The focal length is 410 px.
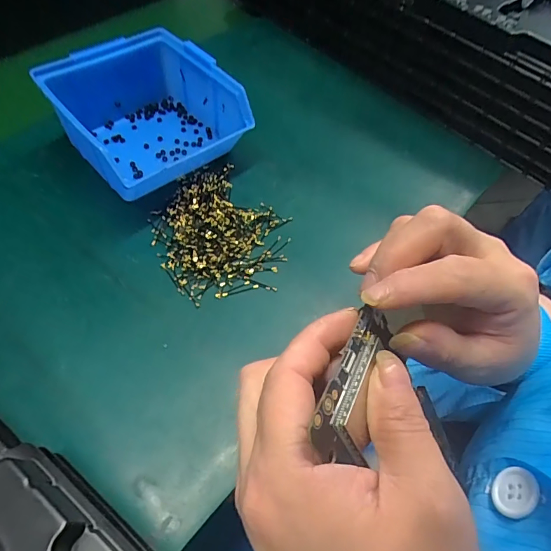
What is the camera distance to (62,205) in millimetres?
351

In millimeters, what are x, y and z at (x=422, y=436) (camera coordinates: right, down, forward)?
(45, 49, 123)

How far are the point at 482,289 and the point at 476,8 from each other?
0.35 m

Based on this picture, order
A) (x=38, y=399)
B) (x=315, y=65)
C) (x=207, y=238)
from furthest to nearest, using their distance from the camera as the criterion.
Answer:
(x=315, y=65) > (x=207, y=238) > (x=38, y=399)

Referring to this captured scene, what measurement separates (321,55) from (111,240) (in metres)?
0.33

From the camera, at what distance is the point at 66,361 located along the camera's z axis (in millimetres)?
272

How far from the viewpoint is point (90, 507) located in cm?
20.0

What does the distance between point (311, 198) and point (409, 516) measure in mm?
301

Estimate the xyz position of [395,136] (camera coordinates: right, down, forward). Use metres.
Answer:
(0.127, -0.146, 0.430)

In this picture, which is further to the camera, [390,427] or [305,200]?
[305,200]

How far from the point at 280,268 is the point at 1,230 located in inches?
8.60

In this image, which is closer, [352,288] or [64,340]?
[64,340]

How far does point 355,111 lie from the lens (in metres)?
0.44

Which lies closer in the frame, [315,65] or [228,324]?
[228,324]

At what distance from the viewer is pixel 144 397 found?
0.853ft

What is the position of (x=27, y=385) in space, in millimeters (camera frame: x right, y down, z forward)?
(-154, 68, 263)

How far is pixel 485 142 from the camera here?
40.8 cm

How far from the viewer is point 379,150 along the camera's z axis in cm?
41.7

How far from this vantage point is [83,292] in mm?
305

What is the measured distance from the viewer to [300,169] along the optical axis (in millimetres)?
393

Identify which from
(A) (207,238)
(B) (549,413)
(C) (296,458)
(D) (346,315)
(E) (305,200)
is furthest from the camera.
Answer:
(E) (305,200)

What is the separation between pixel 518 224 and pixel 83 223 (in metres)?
0.79

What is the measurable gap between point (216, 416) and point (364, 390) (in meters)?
0.14
